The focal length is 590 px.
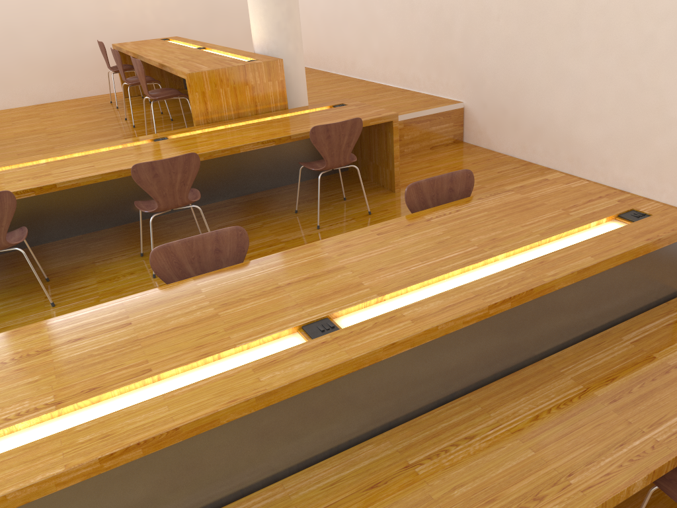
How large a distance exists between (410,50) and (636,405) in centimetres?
488

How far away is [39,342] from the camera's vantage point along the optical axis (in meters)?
1.81

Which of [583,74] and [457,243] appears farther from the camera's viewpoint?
[583,74]

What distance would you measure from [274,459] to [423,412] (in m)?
0.52

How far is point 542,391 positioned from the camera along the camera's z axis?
1909 millimetres

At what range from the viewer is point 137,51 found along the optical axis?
5753mm

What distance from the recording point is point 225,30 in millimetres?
7764

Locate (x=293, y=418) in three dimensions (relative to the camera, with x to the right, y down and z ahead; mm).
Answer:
(-123, 453, 1618)

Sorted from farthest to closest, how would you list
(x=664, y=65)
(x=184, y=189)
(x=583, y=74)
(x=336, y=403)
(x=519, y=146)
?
1. (x=519, y=146)
2. (x=583, y=74)
3. (x=664, y=65)
4. (x=184, y=189)
5. (x=336, y=403)

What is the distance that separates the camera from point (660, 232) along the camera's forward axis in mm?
2191

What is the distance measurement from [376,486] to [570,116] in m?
3.69

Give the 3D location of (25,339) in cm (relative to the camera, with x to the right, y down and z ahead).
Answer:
(-98, 27, 184)

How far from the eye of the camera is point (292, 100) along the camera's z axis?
511 cm

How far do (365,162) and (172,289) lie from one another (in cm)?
297

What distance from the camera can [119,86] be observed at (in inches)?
291

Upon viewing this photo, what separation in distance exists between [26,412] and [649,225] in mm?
2192

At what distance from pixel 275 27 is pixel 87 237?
2.26 metres

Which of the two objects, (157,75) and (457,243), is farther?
(157,75)

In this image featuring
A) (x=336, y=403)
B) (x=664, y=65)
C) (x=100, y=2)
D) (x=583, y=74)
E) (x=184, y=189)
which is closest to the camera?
(x=336, y=403)

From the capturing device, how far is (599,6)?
157 inches

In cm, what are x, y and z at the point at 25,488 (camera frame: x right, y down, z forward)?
(-69, 52, 129)

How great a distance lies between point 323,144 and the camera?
149 inches

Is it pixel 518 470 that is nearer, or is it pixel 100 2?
pixel 518 470
